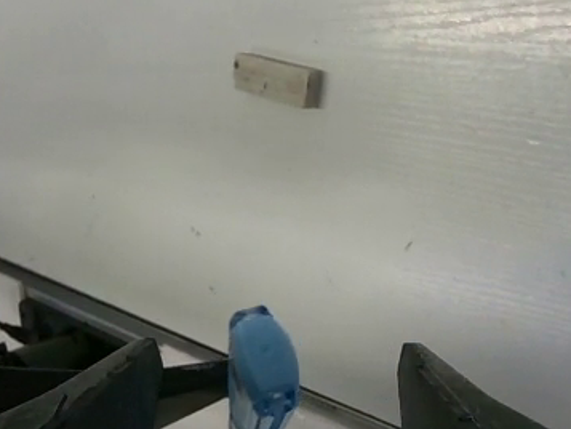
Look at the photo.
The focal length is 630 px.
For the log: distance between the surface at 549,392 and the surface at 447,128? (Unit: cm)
approx. 13.5 cm
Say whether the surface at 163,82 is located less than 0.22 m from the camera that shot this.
no
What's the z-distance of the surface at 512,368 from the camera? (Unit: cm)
approx. 29.9 cm
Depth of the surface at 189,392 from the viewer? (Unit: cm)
approx. 18.1 cm
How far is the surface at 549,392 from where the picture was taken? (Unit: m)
approx. 0.289 m
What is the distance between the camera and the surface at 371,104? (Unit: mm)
approx. 326 mm
